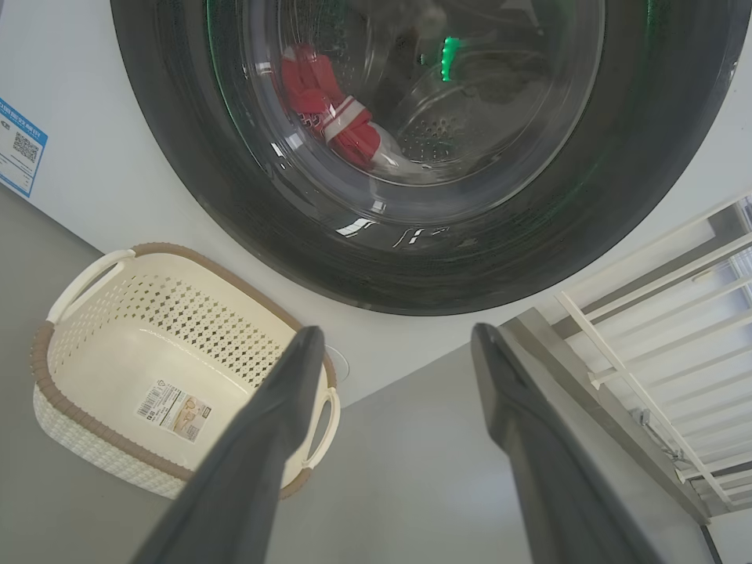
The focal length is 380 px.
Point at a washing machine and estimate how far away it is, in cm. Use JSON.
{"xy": [415, 155], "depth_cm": 45.0}
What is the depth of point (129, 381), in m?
0.467
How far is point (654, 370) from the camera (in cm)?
172.1
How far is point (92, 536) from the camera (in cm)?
36.8
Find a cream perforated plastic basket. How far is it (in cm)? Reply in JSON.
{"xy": [161, 339], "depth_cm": 52.3}
